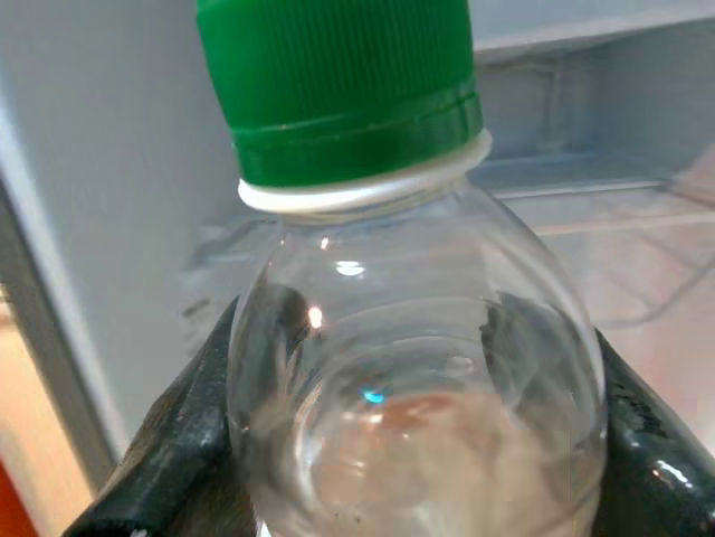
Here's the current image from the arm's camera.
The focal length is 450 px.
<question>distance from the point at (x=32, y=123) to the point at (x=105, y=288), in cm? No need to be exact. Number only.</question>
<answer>7</answer>
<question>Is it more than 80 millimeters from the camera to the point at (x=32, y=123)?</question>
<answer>Yes</answer>
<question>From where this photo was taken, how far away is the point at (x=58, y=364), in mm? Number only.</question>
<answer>198</answer>
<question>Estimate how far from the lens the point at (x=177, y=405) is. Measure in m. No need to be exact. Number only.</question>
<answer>0.06</answer>
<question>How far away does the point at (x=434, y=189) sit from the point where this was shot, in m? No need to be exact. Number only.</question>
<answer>0.06</answer>
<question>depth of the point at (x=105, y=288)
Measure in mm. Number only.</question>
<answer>197</answer>
